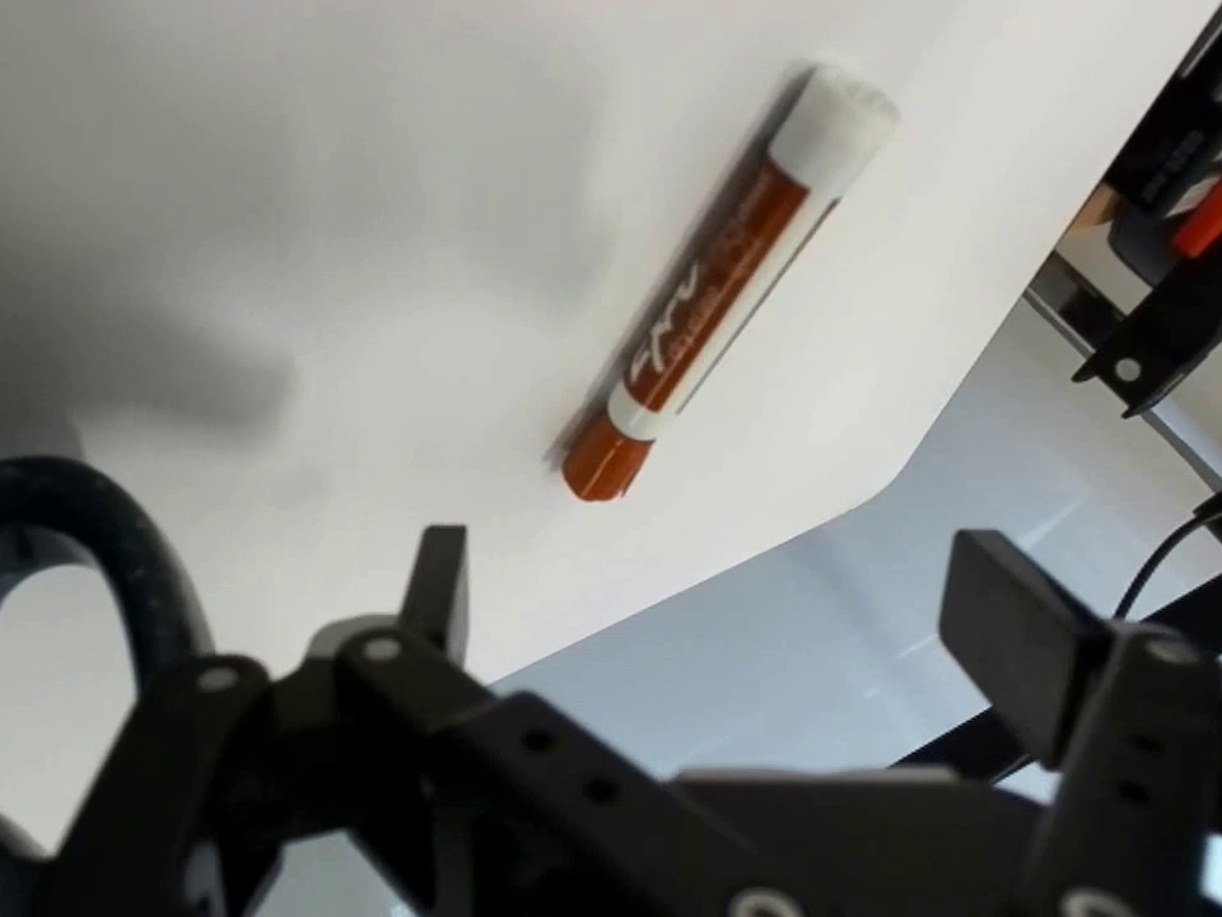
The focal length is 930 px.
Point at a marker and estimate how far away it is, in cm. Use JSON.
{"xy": [713, 306], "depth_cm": 20.3}
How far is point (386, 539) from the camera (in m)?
0.24
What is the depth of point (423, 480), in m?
0.22
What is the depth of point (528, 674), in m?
1.07
